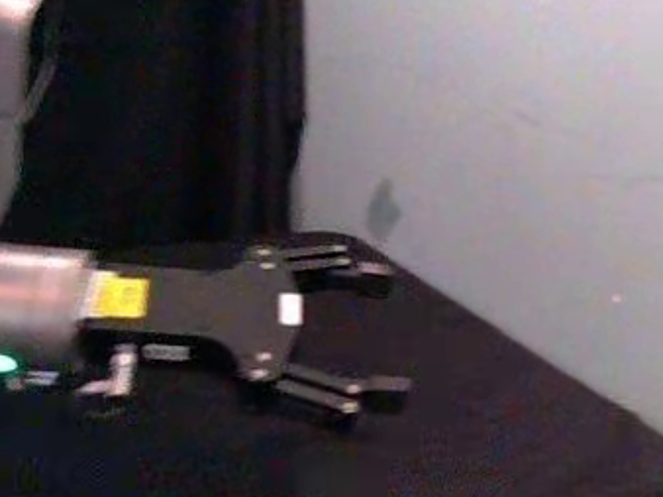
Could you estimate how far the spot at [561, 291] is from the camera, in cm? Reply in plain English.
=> In camera coordinates, the spot at [561, 291] has a depth of 59.5 cm.
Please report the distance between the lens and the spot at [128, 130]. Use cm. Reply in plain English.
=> The spot at [128, 130] has a depth from the camera of 95.4 cm.
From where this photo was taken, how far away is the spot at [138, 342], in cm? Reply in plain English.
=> The camera sees the spot at [138, 342] at a depth of 34.6 cm.
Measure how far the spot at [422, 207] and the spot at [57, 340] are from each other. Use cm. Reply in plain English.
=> A straight line from the spot at [422, 207] to the spot at [57, 340] would be 47.6 cm long.
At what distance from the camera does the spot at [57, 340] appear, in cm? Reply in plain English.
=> From where the picture was taken, the spot at [57, 340] is about 33.9 cm away.
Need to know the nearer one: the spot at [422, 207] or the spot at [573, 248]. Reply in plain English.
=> Comparing how far the spot at [422, 207] and the spot at [573, 248] are from the camera, the nearer is the spot at [573, 248].
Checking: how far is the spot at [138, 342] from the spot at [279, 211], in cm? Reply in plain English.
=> The actual distance between the spot at [138, 342] and the spot at [279, 211] is close to 68.2 cm.
